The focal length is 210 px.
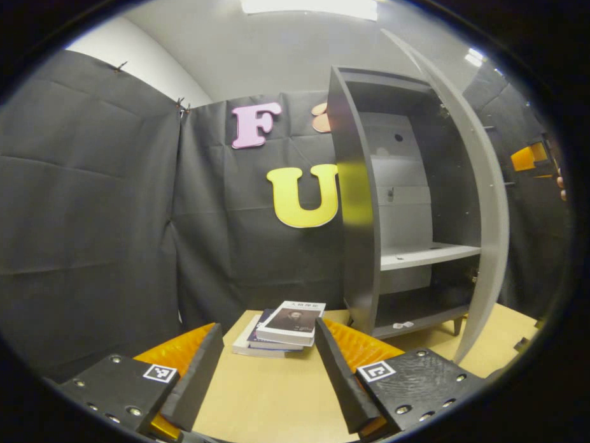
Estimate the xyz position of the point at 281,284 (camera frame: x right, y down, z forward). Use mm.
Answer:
(-59, 347, 943)

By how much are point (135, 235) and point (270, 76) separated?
249.1cm

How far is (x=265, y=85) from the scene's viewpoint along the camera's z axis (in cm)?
207.6

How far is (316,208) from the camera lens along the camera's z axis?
0.955 meters

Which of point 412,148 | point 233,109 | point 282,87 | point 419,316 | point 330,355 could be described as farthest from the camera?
point 282,87

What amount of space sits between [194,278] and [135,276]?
1.083 ft

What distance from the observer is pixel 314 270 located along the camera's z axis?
0.950 metres

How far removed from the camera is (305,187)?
0.966 metres

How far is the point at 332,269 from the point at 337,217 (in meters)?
0.281

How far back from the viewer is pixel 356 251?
58.6 centimetres

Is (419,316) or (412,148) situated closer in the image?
(419,316)

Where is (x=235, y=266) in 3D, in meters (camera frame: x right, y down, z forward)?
(-0.280, 0.247, 0.924)

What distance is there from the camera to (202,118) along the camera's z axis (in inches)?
38.60

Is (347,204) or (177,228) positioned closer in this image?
(347,204)

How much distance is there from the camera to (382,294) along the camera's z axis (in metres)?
0.748

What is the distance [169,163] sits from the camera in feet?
2.826

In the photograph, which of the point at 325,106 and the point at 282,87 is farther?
the point at 282,87

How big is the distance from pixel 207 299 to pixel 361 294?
781mm

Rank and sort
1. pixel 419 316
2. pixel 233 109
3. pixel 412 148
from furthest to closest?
1. pixel 233 109
2. pixel 412 148
3. pixel 419 316

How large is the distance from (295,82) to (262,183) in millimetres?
2117

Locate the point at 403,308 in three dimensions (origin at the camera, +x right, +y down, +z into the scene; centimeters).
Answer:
(39.3, 33.6, 58.1)

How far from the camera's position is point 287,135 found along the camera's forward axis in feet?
3.263

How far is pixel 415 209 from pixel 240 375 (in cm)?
89.9
